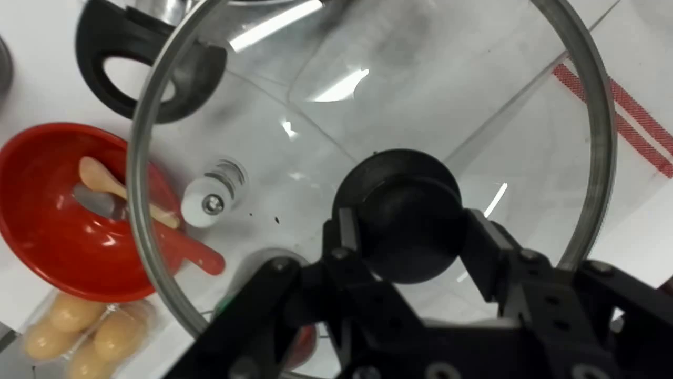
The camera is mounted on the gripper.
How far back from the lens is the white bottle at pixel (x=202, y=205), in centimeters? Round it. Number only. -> 31
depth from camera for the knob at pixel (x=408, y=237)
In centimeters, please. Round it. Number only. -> 15
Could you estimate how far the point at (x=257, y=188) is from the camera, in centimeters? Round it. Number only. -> 36
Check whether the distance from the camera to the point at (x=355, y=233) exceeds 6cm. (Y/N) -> Y
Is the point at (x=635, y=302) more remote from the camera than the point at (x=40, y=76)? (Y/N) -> N
